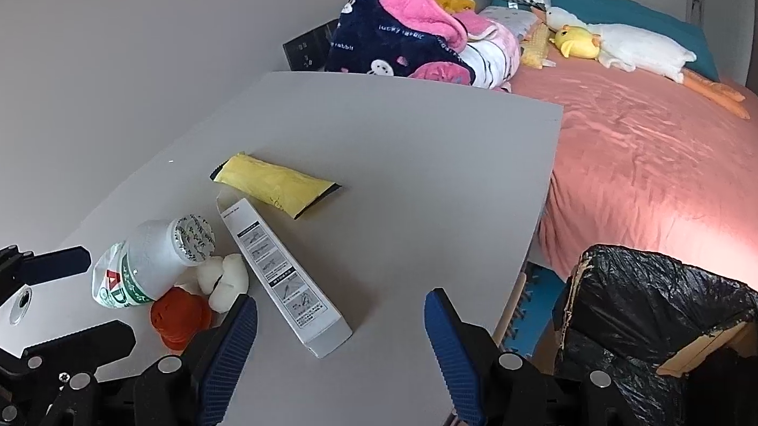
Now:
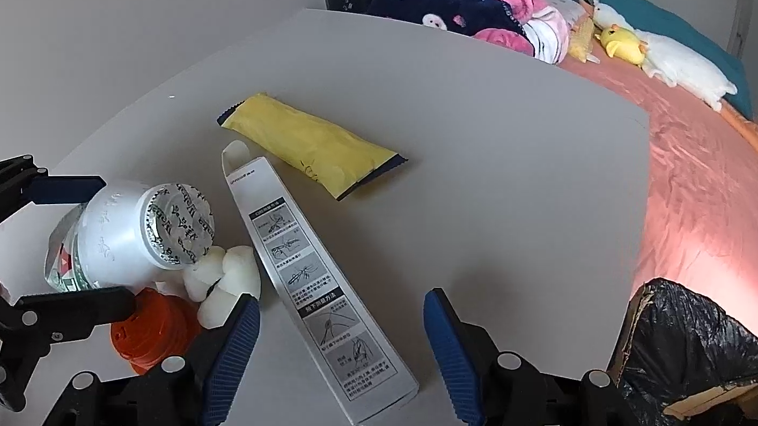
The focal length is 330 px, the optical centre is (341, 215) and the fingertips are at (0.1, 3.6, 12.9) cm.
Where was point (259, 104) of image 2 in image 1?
[239, 161]
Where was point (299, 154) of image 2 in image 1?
[268, 193]
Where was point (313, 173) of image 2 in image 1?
[279, 204]
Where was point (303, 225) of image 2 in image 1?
[272, 236]
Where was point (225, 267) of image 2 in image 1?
[224, 266]
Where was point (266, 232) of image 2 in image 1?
[248, 243]
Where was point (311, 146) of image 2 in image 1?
[276, 186]
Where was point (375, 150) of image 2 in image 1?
[319, 183]
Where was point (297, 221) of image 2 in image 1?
[268, 233]
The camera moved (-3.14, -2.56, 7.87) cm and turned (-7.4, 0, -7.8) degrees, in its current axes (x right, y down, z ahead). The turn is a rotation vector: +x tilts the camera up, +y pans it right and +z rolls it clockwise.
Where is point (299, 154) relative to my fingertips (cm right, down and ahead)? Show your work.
In image 1: (268, 193)
Lens distortion: small
With the camera's turn undone = (268, 193) rotated by (7.4, 0, 7.8) degrees = (273, 140)
Shift in x = 273 - 299 = -26 px
Pixels from centre = 273 - 341 = -68 px
Depth = (focal length * move right - pixels from centre * move ahead) / shift = (330 * (-3.14) - (-68) * 7.87) / (-26) = (-1036.2 - (-535.16)) / (-26) = -501.04 / (-26) = 19.3 cm
Right of the camera ~ -2.6 cm
Down from the camera ~ -3.7 cm
Offset = (right, down, depth) - fingertips = (-2.6, -3.7, 19.3) - (0.1, 3.6, 12.9) = (-2.7, -7.3, 6.4) cm
Between the fingers? no
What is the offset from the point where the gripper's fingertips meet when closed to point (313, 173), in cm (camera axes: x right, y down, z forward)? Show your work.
In image 1: (279, 204)
Lens distortion: small
With the camera's turn undone = (279, 204) rotated by (7.4, 0, 7.8) degrees = (283, 153)
Shift in x = 283 - 313 = -30 px
Pixels from centre = 283 - 341 = -58 px
Depth = (focal length * move right - pixels from centre * move ahead) / shift = (330 * (-3.14) - (-58) * 7.87) / (-30) = (-1036.2 - (-456.46)) / (-30) = -579.74 / (-30) = 19.3 cm
Right of the camera = (x - centre x) * depth / focal length = (313 - 341) * 19.3 / 330 = -1.6 cm
Down from the camera = (y - centre y) * depth / focal length = (173 - 215) * 19.3 / 330 = -2.5 cm
Offset = (right, down, depth) - fingertips = (-1.6, -2.5, 19.3) - (0.1, 3.6, 12.9) = (-1.7, -6.1, 6.4) cm
Between the fingers? no
